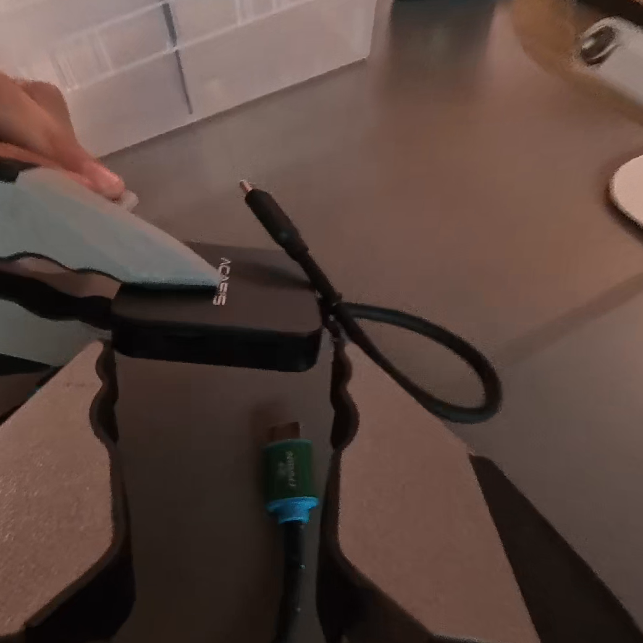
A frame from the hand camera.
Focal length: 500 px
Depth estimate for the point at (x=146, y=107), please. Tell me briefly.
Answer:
It's roughly 344 millimetres from the lens.
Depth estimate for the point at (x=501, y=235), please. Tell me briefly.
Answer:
It's roughly 282 millimetres from the lens.
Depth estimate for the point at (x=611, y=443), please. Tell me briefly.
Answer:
It's roughly 210 millimetres from the lens.
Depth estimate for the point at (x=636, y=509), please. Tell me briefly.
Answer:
It's roughly 194 millimetres from the lens.
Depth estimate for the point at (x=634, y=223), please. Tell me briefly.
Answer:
It's roughly 282 millimetres from the lens.
